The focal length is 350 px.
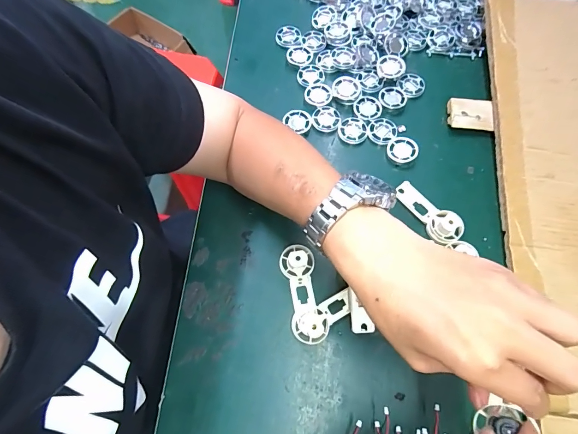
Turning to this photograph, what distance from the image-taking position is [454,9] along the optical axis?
0.555 m

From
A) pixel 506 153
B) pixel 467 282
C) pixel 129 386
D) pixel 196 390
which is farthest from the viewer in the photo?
pixel 506 153

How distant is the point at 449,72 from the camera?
0.523 m

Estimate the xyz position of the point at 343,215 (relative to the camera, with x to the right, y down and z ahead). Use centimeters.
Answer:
(4.1, -0.1, 26.1)

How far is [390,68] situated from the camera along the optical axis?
50.4 cm

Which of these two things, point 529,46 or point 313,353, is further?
point 529,46

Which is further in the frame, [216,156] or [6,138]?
[216,156]

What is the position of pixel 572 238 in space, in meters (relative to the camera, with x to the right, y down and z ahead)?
(0.337, 0.025, 0.414)

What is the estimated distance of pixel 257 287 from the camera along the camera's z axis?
0.402 meters

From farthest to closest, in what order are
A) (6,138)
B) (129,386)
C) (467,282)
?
(129,386), (467,282), (6,138)

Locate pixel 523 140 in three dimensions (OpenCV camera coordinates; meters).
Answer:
(0.306, -0.099, 0.453)

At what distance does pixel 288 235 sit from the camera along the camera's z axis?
1.385 feet

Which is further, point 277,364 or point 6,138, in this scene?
point 277,364

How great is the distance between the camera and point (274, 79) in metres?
0.516

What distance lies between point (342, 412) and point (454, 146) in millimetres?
363

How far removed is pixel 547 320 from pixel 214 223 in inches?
13.40

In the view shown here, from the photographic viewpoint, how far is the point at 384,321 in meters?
0.234

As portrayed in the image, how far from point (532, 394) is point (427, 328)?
0.069m

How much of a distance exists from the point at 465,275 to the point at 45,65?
286 mm

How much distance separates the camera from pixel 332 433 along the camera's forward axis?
0.349 meters

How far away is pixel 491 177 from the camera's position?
45.2cm

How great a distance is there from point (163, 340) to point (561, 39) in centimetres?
68.5

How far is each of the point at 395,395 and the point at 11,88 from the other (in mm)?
406
